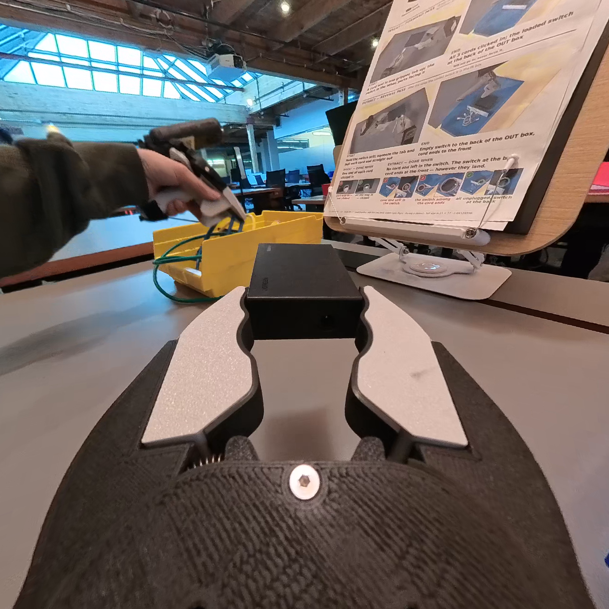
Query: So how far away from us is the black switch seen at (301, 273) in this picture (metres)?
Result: 0.137 metres
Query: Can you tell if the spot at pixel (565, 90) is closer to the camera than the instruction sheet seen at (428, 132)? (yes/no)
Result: Yes
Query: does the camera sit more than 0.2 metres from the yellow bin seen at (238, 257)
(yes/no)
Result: Yes
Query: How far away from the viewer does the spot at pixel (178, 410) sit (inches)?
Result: 2.6 inches
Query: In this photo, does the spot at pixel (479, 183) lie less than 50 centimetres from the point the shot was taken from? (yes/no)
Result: Yes
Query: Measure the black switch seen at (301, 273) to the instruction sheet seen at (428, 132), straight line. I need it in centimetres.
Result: 35.1 centimetres
